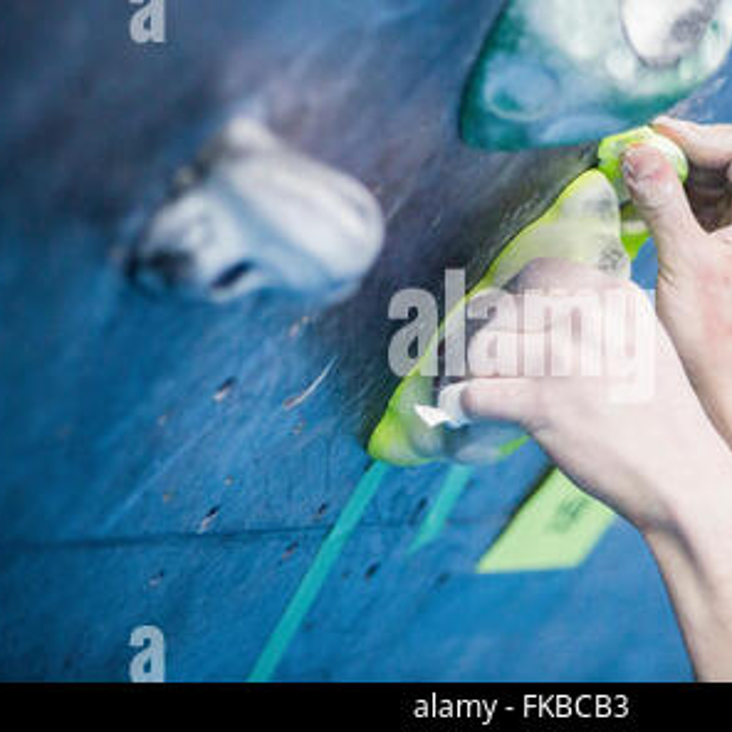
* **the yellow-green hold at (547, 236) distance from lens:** 0.879 m
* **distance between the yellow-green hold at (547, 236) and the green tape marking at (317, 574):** 0.252 m
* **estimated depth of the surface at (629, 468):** 0.799 m
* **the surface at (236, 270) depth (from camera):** 0.737 m
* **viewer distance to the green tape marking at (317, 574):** 0.966 m
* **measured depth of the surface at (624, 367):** 0.801 m
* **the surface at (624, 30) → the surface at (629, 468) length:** 0.214 m
